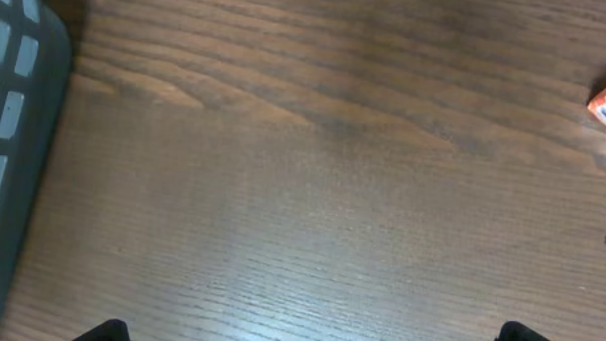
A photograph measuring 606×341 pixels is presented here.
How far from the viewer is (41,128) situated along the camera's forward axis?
0.905 ft

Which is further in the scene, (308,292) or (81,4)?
(81,4)

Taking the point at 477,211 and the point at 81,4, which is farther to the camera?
the point at 81,4

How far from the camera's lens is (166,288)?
0.283 meters

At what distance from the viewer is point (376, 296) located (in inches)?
10.45

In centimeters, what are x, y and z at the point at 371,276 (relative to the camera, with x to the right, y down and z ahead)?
(4.3, 6.7, 26.6)

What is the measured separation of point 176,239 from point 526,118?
0.765 ft

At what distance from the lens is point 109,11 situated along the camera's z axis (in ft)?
0.975

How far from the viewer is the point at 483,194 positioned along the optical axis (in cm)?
26.1

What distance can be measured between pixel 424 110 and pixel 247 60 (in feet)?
0.383

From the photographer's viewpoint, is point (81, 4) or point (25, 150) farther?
point (81, 4)

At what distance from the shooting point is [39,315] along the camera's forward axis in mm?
293

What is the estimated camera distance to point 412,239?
264mm

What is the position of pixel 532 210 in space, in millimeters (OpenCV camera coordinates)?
(138, 24, 256)

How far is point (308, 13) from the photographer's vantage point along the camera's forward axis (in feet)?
0.919

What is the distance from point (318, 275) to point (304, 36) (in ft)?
0.499

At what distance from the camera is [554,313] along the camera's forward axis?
0.251m

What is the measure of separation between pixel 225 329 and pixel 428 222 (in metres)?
0.147

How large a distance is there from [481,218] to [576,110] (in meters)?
0.085

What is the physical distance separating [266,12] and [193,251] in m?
0.162

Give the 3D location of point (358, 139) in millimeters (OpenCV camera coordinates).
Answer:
(35, -19, 272)
